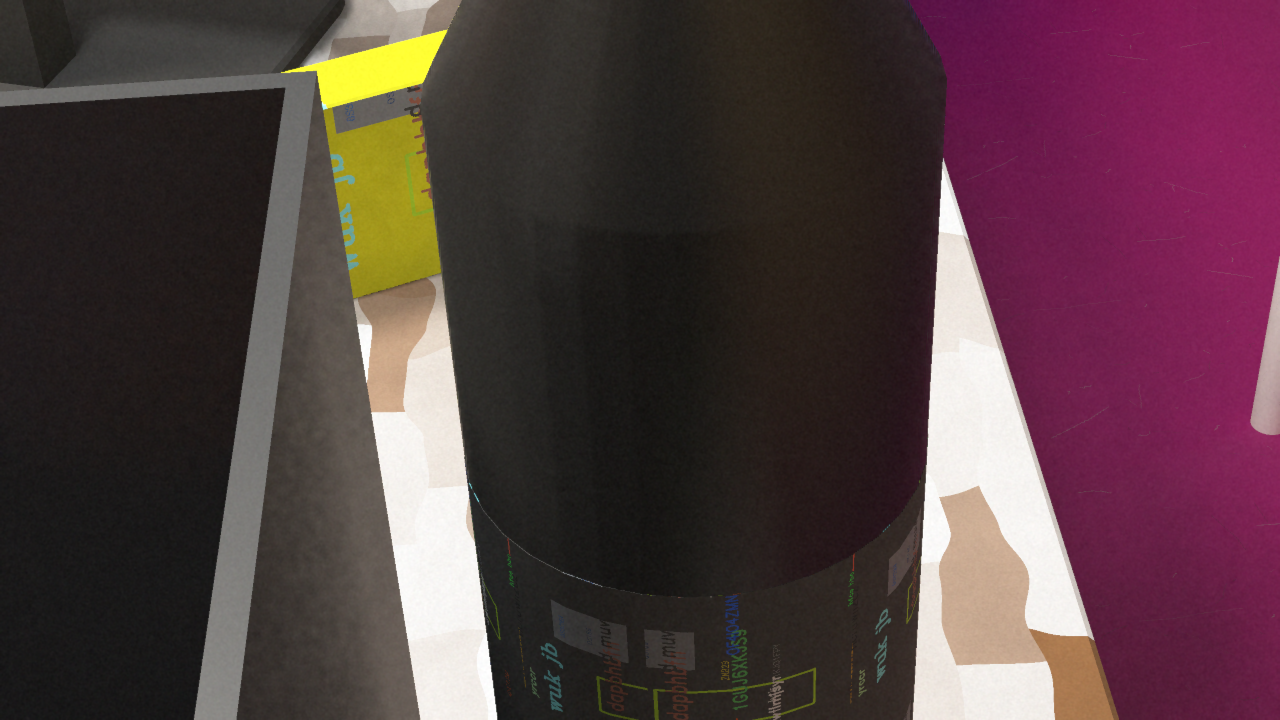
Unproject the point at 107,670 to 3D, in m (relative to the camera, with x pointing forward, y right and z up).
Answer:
(0.469, -0.118, -0.069)

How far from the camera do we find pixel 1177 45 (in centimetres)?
206.8

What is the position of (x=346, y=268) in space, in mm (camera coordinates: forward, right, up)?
(408, -57, 18)

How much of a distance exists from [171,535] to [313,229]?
109mm

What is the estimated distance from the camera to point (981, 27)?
2.112 meters

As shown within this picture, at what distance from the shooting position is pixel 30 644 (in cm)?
46.3

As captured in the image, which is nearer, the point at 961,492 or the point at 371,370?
the point at 961,492

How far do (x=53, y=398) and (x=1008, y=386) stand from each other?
0.326 m

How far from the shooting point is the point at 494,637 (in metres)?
0.412

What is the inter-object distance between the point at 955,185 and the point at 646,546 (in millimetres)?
1571

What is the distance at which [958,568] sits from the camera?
590 mm

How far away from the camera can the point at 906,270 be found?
1.136ft

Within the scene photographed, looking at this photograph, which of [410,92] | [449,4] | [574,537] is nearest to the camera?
[574,537]

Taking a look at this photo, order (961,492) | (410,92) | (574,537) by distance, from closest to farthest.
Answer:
(574,537), (961,492), (410,92)

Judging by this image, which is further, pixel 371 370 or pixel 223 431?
pixel 371 370

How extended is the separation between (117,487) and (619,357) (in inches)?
5.80

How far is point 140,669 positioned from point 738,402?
0.191m

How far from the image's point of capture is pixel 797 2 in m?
0.317

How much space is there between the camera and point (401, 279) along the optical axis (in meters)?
0.704

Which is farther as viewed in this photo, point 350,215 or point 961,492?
point 350,215

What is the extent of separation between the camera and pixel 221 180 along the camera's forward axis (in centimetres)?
39.1

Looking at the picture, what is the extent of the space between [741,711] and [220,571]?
5.25 inches

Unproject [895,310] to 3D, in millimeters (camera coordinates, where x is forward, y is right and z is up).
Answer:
(348, 42, 8)
